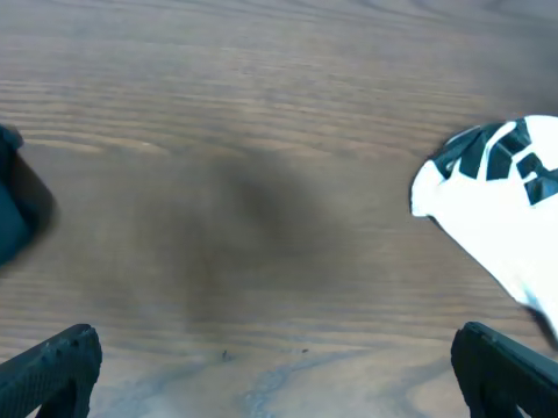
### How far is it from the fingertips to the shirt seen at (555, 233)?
~34.6 centimetres

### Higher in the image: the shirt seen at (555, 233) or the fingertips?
the shirt seen at (555, 233)

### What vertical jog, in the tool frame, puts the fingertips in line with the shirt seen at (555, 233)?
9.4 centimetres down

